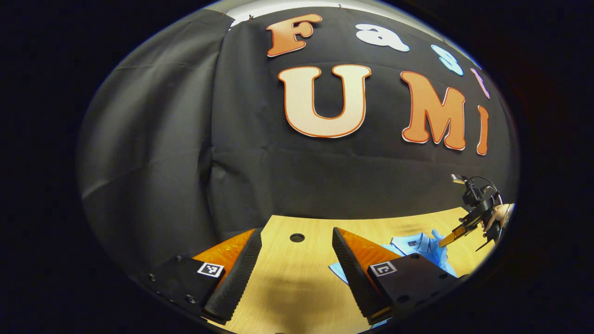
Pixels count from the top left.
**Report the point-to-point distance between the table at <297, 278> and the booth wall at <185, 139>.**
Approximately 57.7 centimeters.

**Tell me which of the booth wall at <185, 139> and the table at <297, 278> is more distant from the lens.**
The booth wall.

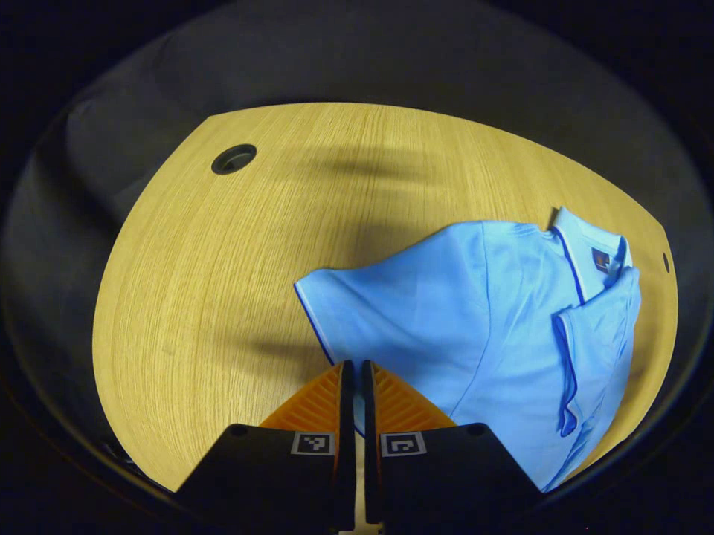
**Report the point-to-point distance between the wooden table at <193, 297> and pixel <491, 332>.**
Approximately 24.2 centimeters.

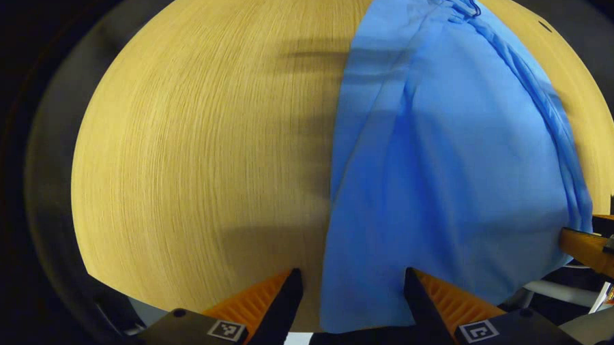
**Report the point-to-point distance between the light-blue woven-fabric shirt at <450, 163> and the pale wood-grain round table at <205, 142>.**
Approximately 18.6 centimeters.

